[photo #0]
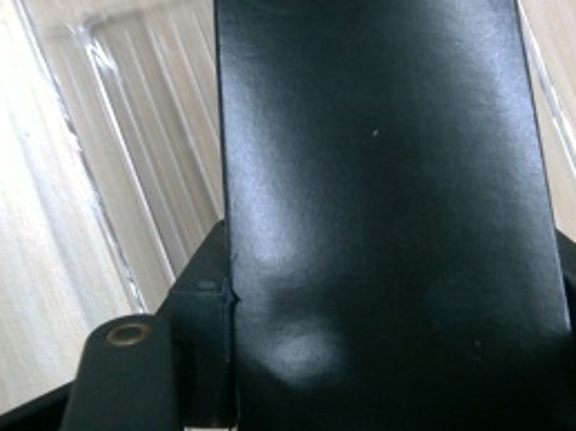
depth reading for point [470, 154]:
0.073 m
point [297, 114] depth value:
0.077 m
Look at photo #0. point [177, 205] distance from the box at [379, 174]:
0.160 m
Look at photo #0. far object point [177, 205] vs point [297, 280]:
Point [177, 205]
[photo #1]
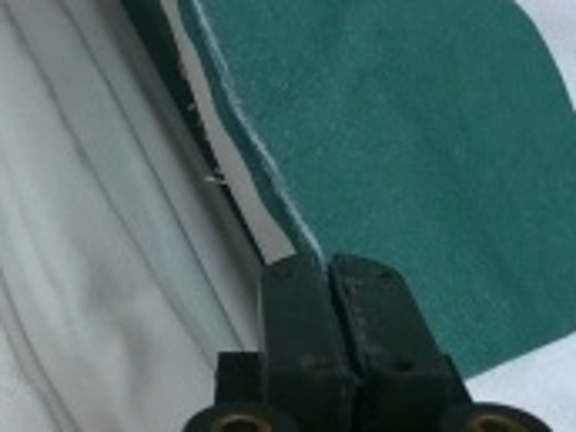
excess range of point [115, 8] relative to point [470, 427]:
0.187 m
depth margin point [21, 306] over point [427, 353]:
0.081 m
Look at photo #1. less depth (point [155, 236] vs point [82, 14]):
Point [155, 236]
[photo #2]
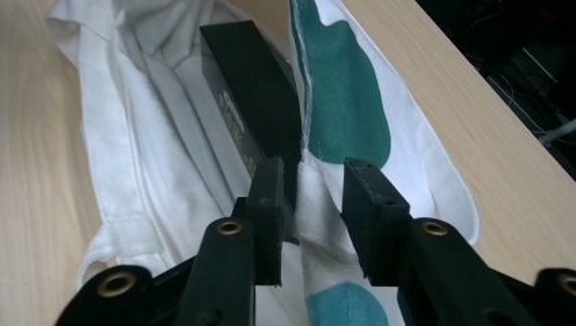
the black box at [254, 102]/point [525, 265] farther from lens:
Point [525, 265]
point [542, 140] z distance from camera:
1.417 m
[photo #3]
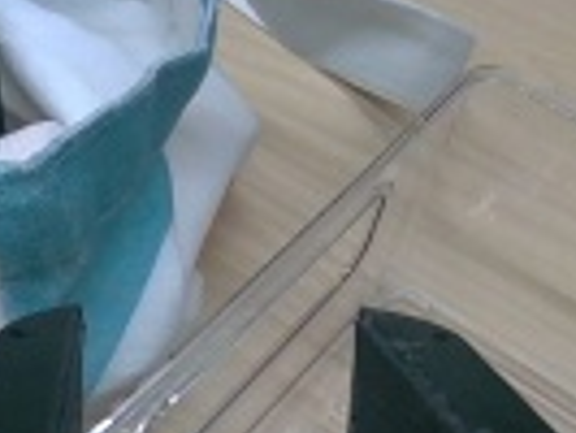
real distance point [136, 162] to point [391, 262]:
0.118 m
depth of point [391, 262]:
0.282 m
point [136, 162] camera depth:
0.183 m
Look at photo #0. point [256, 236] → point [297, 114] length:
0.020 m
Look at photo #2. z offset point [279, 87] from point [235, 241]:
0.163 m
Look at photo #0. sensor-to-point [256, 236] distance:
0.075 m
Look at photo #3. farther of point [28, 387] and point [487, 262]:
Point [487, 262]
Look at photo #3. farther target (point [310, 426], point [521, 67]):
Point [521, 67]
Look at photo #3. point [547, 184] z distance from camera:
0.321 m
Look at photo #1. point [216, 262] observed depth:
0.208 m
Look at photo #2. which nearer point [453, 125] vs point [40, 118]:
Point [40, 118]
